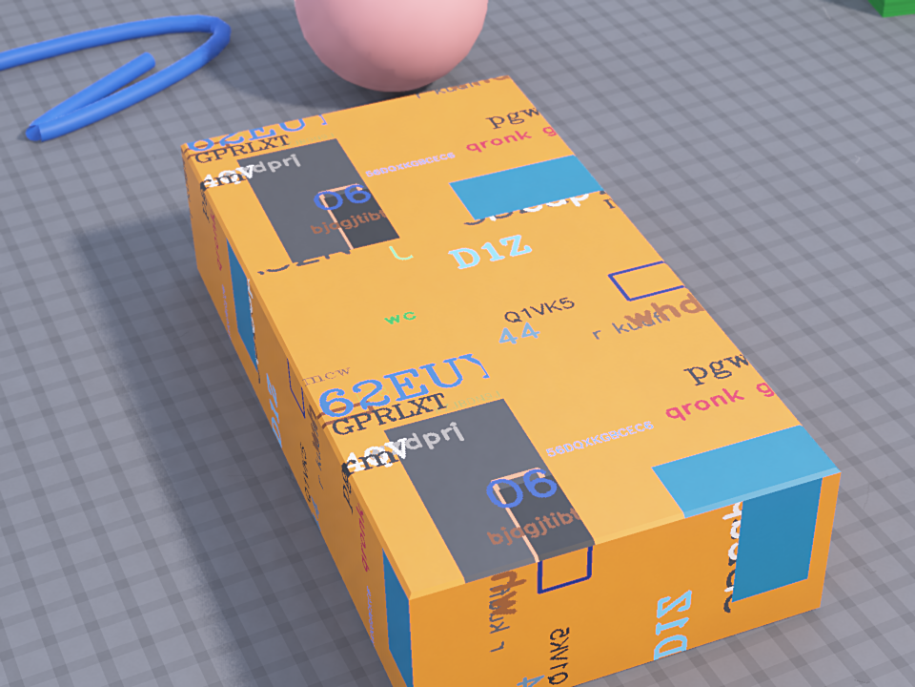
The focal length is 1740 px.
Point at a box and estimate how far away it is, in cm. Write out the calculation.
Position in the image: (501, 395)
Opposite edges: (294, 472), (686, 289)
Size in the image = sqrt((686 - 294)^2 + (472 - 289)^2) = 433 px
True size ≈ 9.4 cm
Depth = focal length * true size / size in the image = 1740 * 9.4 / 433 = 37.8 cm
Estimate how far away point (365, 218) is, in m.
0.399
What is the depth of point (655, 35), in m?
0.546
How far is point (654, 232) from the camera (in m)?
0.460
